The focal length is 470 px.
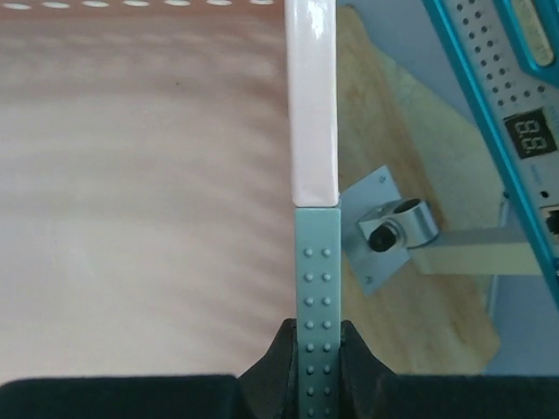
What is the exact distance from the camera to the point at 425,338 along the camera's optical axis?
489mm

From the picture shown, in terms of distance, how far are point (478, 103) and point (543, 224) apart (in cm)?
5.2

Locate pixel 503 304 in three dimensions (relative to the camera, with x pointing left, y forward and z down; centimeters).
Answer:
(-28.1, 56.4, 12.0)

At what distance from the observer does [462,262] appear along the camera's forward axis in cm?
38.2

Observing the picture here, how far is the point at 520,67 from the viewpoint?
141 millimetres

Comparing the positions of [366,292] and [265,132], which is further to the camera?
[366,292]

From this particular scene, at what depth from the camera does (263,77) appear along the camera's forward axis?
0.190 metres

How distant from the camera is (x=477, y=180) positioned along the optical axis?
1.897ft

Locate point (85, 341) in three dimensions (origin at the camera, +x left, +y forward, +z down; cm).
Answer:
(8.4, 21.4, 5.8)

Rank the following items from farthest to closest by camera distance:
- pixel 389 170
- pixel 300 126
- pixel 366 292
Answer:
pixel 389 170 > pixel 366 292 > pixel 300 126

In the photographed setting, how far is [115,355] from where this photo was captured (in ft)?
0.703

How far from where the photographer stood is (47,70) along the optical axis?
0.194 meters

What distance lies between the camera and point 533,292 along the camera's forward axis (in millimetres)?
598

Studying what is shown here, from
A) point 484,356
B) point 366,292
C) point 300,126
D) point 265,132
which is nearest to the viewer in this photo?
point 300,126

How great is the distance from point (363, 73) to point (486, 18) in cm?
36.3

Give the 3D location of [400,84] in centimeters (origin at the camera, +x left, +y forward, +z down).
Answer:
(-14.0, 53.2, -14.4)

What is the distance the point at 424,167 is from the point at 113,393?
532mm

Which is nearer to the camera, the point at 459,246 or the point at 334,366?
the point at 334,366

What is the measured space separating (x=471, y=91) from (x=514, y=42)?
25 mm

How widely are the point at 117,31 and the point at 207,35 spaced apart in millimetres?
34

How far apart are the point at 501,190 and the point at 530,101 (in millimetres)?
501

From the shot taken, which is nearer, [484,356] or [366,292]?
[366,292]

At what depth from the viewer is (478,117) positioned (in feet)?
0.535
